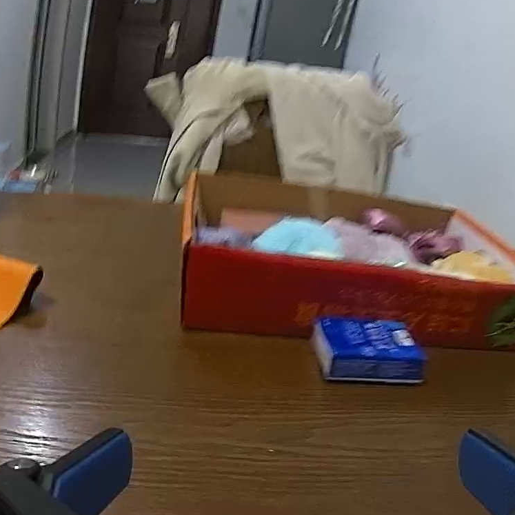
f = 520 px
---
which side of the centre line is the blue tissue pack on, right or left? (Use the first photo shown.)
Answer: Right
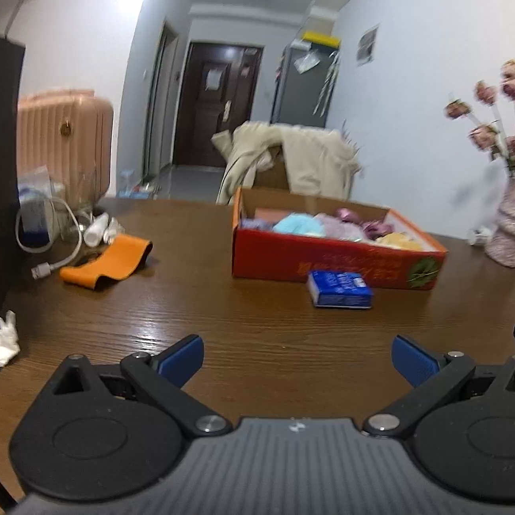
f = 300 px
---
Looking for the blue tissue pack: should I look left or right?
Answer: Right
